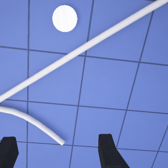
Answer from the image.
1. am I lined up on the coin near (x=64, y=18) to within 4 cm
No
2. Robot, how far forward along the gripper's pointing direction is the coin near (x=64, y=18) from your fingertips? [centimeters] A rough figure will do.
9
